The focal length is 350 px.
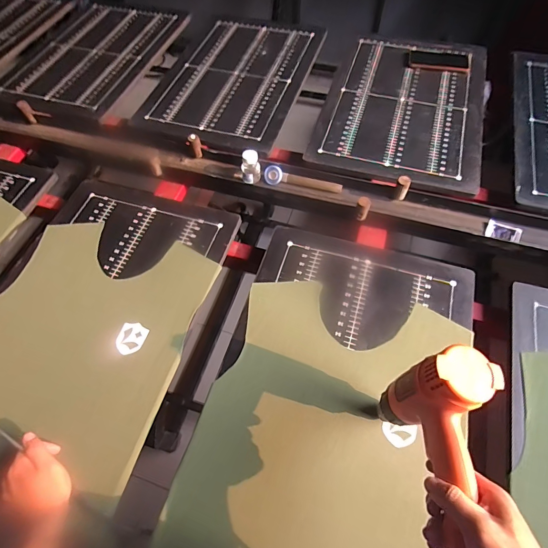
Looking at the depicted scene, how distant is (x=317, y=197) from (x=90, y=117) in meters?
0.649

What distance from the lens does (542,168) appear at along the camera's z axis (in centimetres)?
76.4

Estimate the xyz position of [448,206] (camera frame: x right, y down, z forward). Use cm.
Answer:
(35.9, -13.9, 72.1)

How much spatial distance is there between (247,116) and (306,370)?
64.9 centimetres

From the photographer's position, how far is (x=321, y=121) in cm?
88.3

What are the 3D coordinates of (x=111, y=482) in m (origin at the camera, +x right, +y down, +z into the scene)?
(-0.237, 0.304, 0.511)

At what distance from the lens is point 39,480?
479 mm

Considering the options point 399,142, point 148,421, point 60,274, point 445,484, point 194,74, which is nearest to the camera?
point 445,484

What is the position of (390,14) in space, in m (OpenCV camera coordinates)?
(0.627, -1.400, 1.882)

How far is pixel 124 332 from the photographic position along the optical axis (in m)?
0.624

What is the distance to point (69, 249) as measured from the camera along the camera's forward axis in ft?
2.332

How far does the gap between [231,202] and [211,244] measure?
1.047m

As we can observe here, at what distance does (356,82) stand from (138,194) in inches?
25.31

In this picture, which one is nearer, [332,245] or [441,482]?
[441,482]

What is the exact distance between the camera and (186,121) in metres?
0.915

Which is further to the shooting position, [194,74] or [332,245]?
[194,74]

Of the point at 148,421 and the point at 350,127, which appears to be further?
the point at 350,127

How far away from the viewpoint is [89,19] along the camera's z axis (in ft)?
3.773

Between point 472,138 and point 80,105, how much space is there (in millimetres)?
1004

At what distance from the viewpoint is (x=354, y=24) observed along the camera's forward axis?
1.953m

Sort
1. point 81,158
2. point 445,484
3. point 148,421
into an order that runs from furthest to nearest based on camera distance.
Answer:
point 81,158, point 148,421, point 445,484

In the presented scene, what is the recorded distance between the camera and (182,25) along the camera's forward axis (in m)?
1.108

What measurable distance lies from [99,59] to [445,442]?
124.8 centimetres
